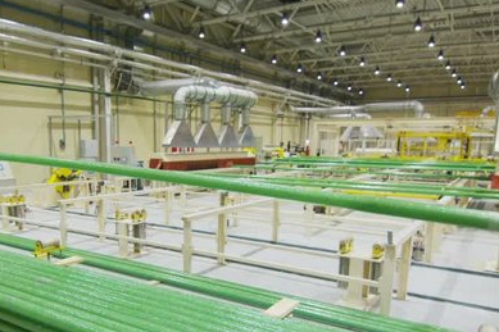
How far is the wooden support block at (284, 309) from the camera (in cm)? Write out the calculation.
Edge pixels: (263, 312), (299, 302)
Physical size ≈ 16.9 cm
Apparent size = √((299 - 263)² + (312 - 302)²) = 37 px
Focal length ≈ 420 px
Distance = focal length × physical size / apparent size = 420 × 16.9 / 37 = 191.8 cm
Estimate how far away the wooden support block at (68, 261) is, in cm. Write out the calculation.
Edge pixels: (54, 264), (82, 258)
Physical size ≈ 17.9 cm
Apparent size = √((82 - 54)² + (264 - 258)²) = 29 px
Distance = focal length × physical size / apparent size = 420 × 17.9 / 29 = 259.2 cm
